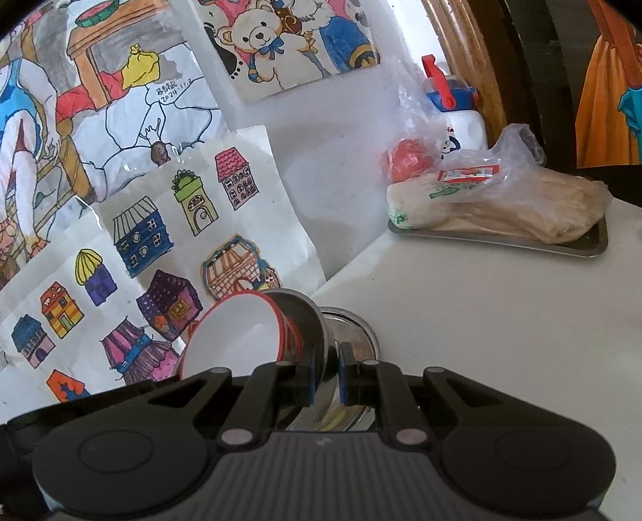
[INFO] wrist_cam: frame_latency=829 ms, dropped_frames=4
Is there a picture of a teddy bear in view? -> Yes, a teddy bear is drawn on a picture near the top.
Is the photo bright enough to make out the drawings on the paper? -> Yes, the lighting is bright enough to see the drawings clearly.
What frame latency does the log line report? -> The log line reports a frame latency of 829 ms.
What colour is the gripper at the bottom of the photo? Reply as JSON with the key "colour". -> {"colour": "black"}
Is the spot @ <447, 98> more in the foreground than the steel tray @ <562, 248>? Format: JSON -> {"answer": false}
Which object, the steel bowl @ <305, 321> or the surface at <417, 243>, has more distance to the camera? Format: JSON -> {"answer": "surface at <417, 243>"}
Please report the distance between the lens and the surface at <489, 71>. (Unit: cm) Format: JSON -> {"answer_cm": 33.2}
